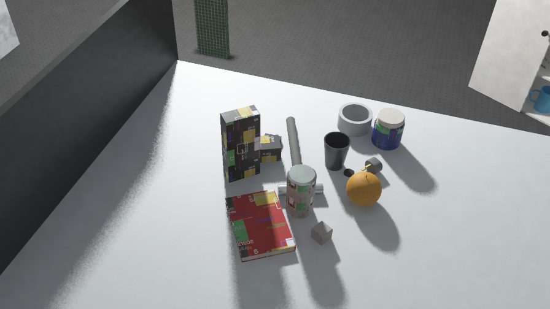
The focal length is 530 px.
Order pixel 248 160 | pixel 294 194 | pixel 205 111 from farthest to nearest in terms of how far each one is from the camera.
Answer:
pixel 205 111, pixel 248 160, pixel 294 194

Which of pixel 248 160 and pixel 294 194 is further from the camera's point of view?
pixel 248 160

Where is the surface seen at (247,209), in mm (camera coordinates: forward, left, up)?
(1245, 64, -130)

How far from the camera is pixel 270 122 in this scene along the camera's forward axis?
4.933 feet

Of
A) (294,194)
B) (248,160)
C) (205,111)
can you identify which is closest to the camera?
(294,194)

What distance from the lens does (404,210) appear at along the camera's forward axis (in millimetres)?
1278

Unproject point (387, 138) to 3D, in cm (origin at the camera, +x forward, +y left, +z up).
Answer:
(139.4, -29.3, 4.3)

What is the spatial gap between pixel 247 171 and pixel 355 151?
0.993 ft

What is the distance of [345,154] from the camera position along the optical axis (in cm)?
133.6

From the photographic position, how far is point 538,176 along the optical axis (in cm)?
137.4

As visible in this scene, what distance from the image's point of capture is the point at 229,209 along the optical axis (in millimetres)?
1245

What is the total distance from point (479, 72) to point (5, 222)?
2.306 metres

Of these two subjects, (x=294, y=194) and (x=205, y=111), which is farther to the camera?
(x=205, y=111)

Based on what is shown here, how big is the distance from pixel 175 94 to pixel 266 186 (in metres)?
0.463

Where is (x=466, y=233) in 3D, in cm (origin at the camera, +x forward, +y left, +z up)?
(123.2, -44.2, -18.2)

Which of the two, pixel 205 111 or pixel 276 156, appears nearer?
pixel 276 156

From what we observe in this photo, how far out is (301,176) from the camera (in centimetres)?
118.1

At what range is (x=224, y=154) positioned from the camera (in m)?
1.285

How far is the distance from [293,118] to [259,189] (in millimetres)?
266

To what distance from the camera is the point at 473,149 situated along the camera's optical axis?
1442 millimetres

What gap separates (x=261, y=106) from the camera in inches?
61.23

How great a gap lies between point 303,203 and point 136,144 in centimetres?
50.4

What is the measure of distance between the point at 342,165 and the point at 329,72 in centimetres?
154.1
